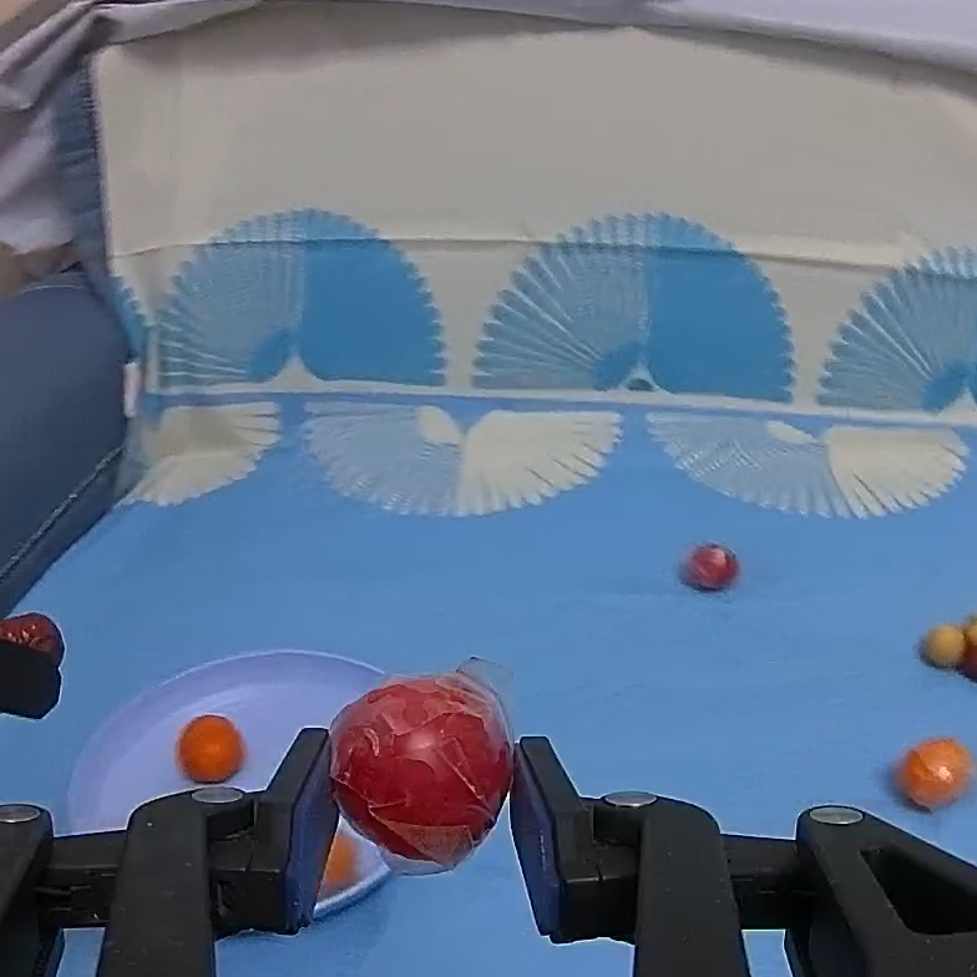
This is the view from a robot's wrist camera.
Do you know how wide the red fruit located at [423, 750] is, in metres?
0.025
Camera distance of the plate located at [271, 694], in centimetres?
53.9
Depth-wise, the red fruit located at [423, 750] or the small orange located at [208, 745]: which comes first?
red fruit
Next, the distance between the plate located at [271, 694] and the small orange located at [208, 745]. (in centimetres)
6.3
